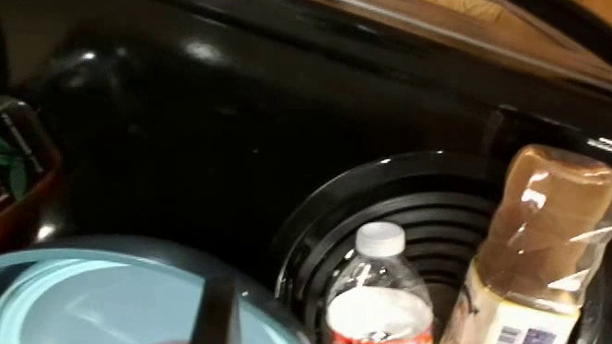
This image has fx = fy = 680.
> Does point (549, 264) lie beyond 20 cm of the camera?
Yes.
> Quick one: depth of point (536, 233)?
About 37.8 cm.
> If I'm looking through this camera, how far away is point (54, 235)?
About 46.5 cm.
> In this picture, how far from the camera is point (591, 83)?
About 41.7 cm.
> Tell me the distance from the viewpoint to point (477, 255).
About 42.4 cm.
> Tell me the distance from the viewpoint to point (197, 68).
About 42.1 cm.
> Point (197, 68) is how far from point (477, 255)?
About 20.9 cm.
